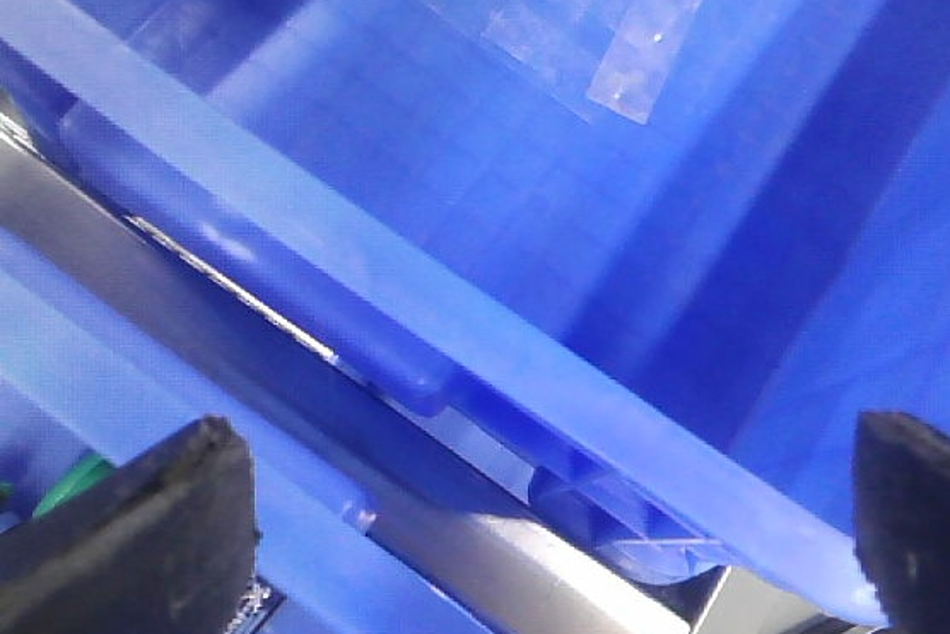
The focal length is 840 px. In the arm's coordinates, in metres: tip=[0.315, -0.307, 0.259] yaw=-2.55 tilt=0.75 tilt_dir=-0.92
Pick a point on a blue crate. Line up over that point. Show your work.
Blue crate: at (662, 190)
Going straight down, the gripper lands at: (550, 593)
Offset right in the image ~ 0.044 m
Offset up in the image ~ 0.168 m
Image right, in the arm's axes = (cos(yaw), sin(yaw)) = (cos(-2.55), sin(-2.55)) = (-0.830, -0.558)
Image up, in the arm's axes = (-sin(yaw), cos(yaw)) = (0.558, -0.830)
Move = offset right * image right + offset up * image up = 0.044 * (-0.830, -0.558) + 0.168 * (0.558, -0.830) = (0.057, -0.164) m
Goal = tip + move = (0.315, -0.307) + (0.057, -0.164) = (0.372, -0.471) m
Length of the move = sqrt(0.057**2 + (-0.164)**2) = 0.174 m
Lined up to begin with (within 0.02 m)? 0.174 >= 0.02, so no
